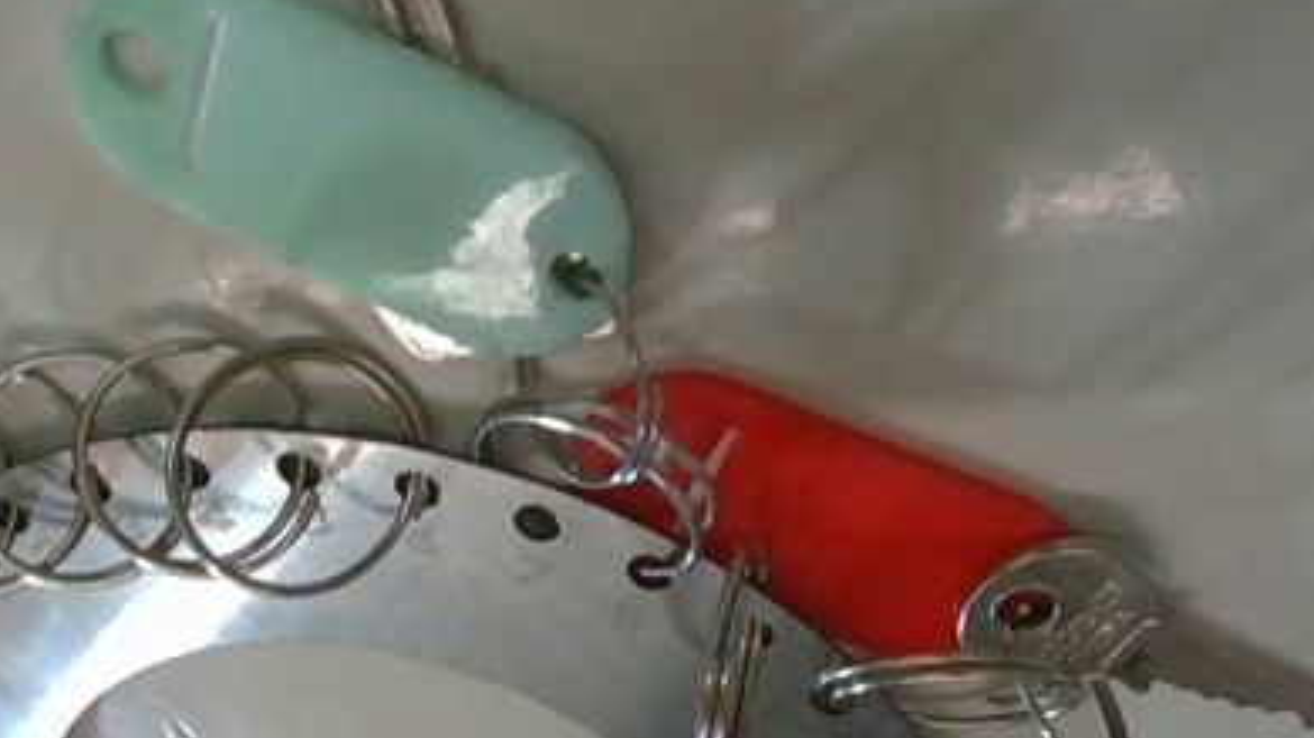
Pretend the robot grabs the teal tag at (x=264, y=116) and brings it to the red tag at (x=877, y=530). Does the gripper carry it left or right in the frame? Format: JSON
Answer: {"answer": "right"}
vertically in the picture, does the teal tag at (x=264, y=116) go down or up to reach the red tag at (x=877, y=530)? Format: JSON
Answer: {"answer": "down"}
